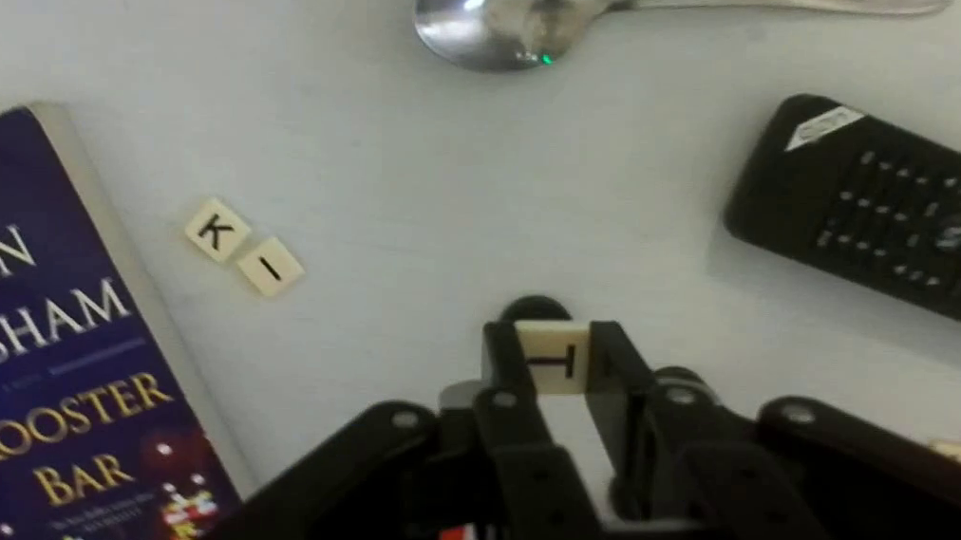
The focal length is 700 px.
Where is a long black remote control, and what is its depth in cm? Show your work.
Pixel: (893, 222)
Edges: (875, 289), (930, 141)
Apparent size = √((930 − 875)² + (289 − 141)²) = 158 px
True size ≈ 5.4 cm
Depth = focal length × true size / apparent size = 700 × 5.4 / 158 = 23.9 cm
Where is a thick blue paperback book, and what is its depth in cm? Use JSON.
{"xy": [9, 345], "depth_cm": 24.5}
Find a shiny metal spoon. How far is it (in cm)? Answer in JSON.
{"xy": [570, 2], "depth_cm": 23.0}
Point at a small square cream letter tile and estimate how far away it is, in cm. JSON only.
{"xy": [553, 371], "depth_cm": 16.5}
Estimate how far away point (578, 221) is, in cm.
26.7
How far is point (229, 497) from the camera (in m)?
0.27
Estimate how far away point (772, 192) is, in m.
0.24
